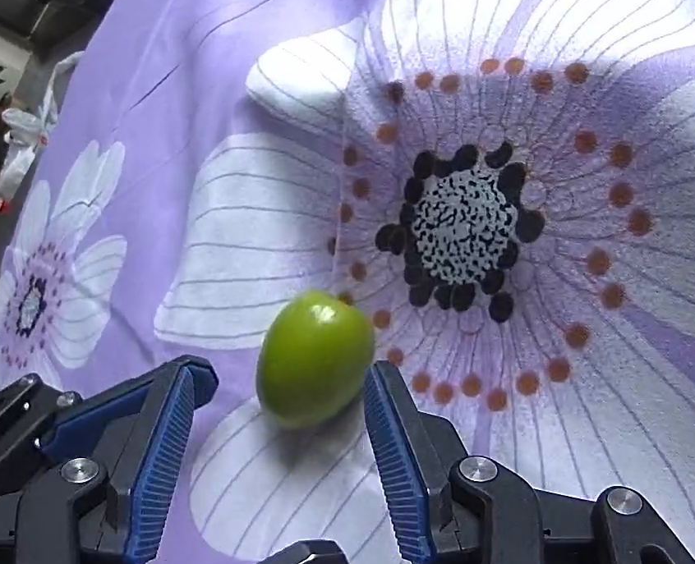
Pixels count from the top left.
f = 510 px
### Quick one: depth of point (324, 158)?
Roughly 16.5 cm

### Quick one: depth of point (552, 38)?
Roughly 12.0 cm

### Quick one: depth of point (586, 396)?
Roughly 11.7 cm

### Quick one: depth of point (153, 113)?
Roughly 27.9 cm

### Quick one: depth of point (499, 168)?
Roughly 12.9 cm

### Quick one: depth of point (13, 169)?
Roughly 71.8 cm

